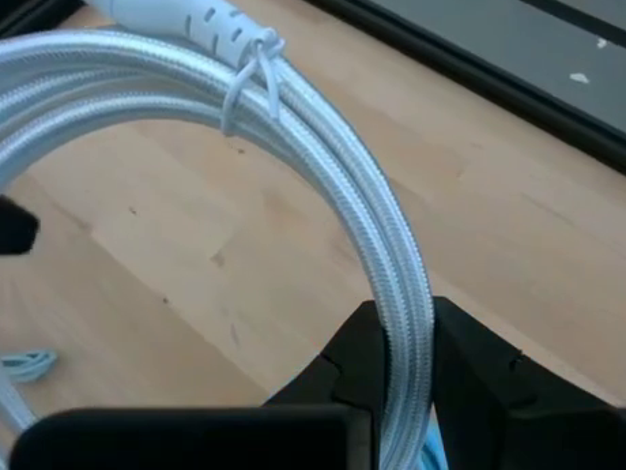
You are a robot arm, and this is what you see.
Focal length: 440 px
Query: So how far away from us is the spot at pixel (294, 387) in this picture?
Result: ~6.3 cm
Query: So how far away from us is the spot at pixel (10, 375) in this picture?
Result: ~33.4 cm
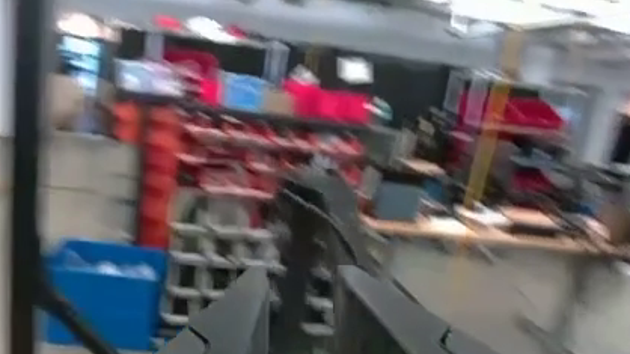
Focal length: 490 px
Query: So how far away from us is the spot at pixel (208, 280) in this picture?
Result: ~230.3 cm
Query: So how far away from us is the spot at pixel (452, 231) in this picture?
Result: ~247.9 cm
